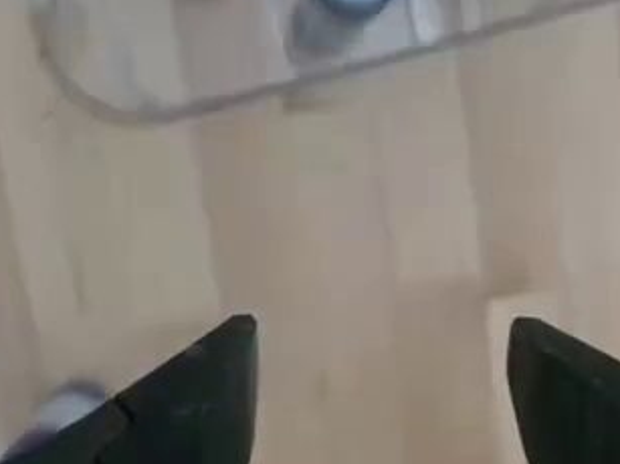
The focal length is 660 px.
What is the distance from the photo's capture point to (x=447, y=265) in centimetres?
34.4

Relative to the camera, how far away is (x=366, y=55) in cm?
33.2

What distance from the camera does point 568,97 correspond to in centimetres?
34.5

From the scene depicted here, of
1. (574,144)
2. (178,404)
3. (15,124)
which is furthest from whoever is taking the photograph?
(574,144)

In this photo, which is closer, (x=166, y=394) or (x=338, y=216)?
(x=166, y=394)

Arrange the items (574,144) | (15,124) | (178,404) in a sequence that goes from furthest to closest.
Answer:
(574,144) > (15,124) > (178,404)

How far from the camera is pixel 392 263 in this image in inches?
13.44

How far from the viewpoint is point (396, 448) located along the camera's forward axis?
0.349m

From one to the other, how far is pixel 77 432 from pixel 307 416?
0.286 meters

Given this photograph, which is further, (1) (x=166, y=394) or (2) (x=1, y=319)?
(2) (x=1, y=319)

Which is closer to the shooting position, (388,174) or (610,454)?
(610,454)

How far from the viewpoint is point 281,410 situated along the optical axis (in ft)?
1.118

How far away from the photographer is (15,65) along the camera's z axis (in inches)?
12.43

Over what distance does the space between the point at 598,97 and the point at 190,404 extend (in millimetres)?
333

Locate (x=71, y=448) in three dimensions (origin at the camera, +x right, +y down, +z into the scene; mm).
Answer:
(-23, 21, 64)

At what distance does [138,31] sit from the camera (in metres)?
0.320

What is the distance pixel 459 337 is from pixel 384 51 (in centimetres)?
15.5

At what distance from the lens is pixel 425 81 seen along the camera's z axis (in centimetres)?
33.6

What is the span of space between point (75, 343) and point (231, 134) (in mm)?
129

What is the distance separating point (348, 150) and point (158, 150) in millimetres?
94

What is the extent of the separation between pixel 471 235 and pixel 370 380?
0.093 meters

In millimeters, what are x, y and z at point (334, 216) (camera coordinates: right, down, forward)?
(13, -8, 336)

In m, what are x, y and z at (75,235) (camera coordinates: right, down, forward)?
(-0.114, 0.002, 0.324)
